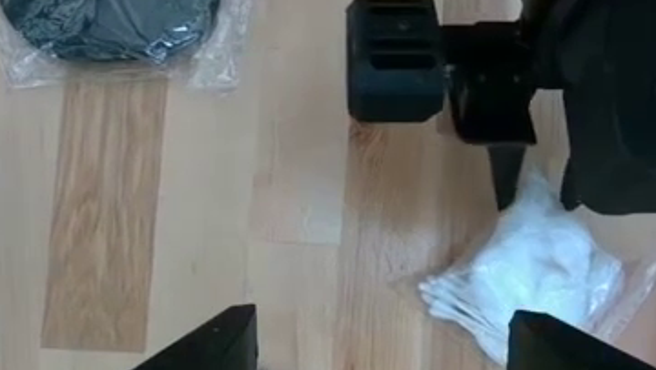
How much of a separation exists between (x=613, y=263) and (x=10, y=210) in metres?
0.28

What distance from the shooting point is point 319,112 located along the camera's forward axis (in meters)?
0.29

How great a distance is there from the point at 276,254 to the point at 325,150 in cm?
5.5

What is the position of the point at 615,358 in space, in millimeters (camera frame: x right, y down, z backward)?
(40, 24, -81)

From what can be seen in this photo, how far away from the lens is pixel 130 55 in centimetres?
26.8

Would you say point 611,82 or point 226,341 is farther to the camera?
point 611,82

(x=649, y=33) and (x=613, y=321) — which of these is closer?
(x=649, y=33)

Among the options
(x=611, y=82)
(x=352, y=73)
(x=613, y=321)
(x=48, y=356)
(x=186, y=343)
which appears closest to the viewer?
(x=186, y=343)

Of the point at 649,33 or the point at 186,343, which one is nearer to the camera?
the point at 186,343

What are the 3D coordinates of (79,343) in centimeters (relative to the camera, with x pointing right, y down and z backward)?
(-11.3, 7.2, -26.3)

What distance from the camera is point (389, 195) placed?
290 millimetres

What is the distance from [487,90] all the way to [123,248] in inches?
6.82

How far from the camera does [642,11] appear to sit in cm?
16.0

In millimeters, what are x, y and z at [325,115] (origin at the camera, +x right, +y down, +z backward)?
(-1, -33, -290)

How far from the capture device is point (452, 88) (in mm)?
222

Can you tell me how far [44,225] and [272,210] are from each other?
10.3cm

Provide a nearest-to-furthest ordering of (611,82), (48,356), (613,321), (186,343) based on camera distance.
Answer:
(186,343)
(611,82)
(48,356)
(613,321)

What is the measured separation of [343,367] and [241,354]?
200mm

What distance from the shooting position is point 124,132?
0.906ft

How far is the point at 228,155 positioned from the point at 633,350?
0.23m

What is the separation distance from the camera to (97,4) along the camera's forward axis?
0.859 ft

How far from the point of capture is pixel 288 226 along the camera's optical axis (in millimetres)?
282

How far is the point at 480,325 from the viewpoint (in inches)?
10.78
